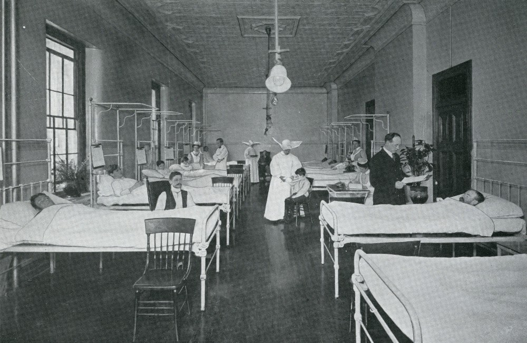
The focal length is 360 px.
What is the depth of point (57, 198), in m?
4.152
